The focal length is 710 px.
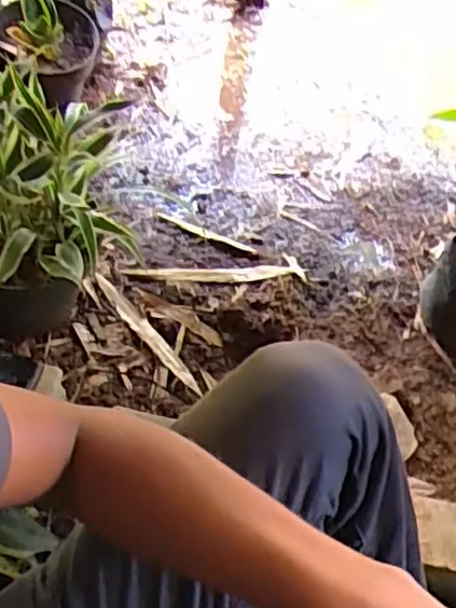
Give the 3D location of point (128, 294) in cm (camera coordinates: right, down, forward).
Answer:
(-15.5, -1.4, 110.1)

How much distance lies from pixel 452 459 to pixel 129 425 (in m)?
0.727

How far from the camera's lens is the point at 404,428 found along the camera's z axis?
1.038 metres

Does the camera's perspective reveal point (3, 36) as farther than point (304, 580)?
Yes

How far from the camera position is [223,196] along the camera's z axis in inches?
50.44

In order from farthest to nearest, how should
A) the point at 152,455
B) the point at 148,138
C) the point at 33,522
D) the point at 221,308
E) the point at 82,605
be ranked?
the point at 148,138
the point at 221,308
the point at 33,522
the point at 82,605
the point at 152,455

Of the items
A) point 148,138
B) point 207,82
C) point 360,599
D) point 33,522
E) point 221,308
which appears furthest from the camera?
point 207,82

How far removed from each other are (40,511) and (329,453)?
0.525 meters

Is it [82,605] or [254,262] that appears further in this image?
[254,262]

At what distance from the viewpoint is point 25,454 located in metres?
0.415

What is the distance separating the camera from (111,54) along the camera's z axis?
1.439 metres

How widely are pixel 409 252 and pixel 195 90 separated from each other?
1.834ft

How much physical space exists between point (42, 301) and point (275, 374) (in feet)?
2.060

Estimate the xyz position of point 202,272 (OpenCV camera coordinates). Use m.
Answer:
(-0.042, -0.051, 1.153)

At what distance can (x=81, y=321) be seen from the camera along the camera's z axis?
105.4cm

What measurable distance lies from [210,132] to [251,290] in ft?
1.256

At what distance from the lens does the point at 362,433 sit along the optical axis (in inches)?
18.49

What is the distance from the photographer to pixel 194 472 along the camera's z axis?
392mm

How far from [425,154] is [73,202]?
80.3 cm

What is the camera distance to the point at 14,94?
77.7 centimetres

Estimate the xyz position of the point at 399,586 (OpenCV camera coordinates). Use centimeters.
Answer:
(7.7, 12.8, 31.5)

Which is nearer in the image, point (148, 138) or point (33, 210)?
point (33, 210)

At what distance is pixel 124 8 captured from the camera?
5.212 feet
